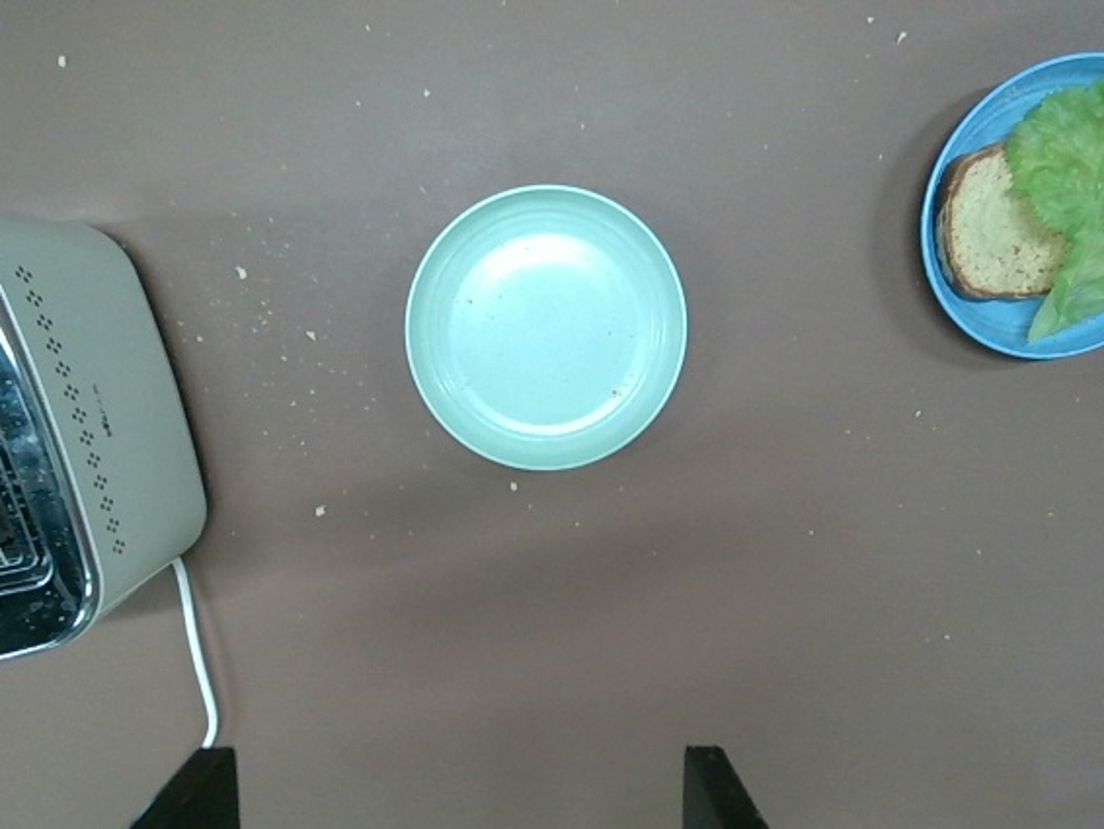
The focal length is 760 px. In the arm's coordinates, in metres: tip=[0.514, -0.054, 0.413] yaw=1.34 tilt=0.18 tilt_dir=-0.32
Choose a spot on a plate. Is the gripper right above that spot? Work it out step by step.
Plate: at (547, 313)
Where the gripper would land: (505, 411)
Error right in the picture ≈ 0.031 m
Error up in the picture ≈ 0.071 m
Picture right, in the arm's axes = (cos(yaw), sin(yaw)) = (cos(1.34), sin(1.34)) = (0.229, 0.973)
Picture up, in the arm's axes = (-sin(yaw), cos(yaw)) = (-0.973, 0.229)
Move = error right × picture right + error up × picture up = 0.031 × (0.229, 0.973) + 0.071 × (-0.973, 0.229) = (-0.062, 0.046) m
New position = tip + move = (0.514, -0.054) + (-0.062, 0.046) = (0.452, -0.008) m
Length of the move = √((-0.062)² + 0.046²) = 0.077 m
Lined up (within 0.02 m)? 0.077 ≥ 0.02, so no
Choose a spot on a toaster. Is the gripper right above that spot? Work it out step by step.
Toaster: at (43, 478)
Where the gripper would land: (505, 411)
Error right in the picture ≈ -0.241 m
Error up in the picture ≈ 0.001 m
Picture right, in the arm's axes = (cos(yaw), sin(yaw)) = (cos(1.34), sin(1.34)) = (0.229, 0.973)
Picture up, in the arm's axes = (-sin(yaw), cos(yaw)) = (-0.973, 0.229)
Move = error right × picture right + error up × picture up = -0.241 × (0.229, 0.973) + 0.001 × (-0.973, 0.229) = (-0.056, -0.234) m
New position = tip + move = (0.514, -0.054) + (-0.056, -0.234) = (0.458, -0.288) m
Length of the move = √((-0.056)² + (-0.234)²) = 0.241 m
Lined up (within 0.02 m)? 0.241 ≥ 0.02, so no
